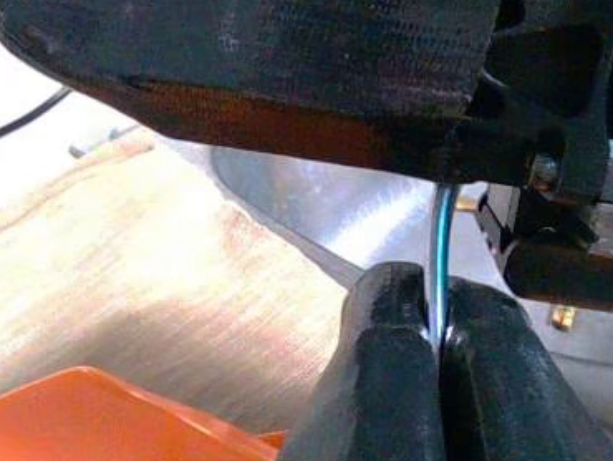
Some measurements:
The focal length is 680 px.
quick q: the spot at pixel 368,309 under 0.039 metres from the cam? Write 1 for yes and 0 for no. 0
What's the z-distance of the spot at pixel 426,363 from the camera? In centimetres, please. 7.5 centimetres or so.
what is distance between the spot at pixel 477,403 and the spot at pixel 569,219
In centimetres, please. 2.7 centimetres
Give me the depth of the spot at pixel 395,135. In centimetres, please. It's roughly 7.3 centimetres from the lens.
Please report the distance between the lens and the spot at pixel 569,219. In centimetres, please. I'd say 8.0 centimetres.
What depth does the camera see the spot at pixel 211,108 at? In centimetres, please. I'd say 7.5 centimetres.
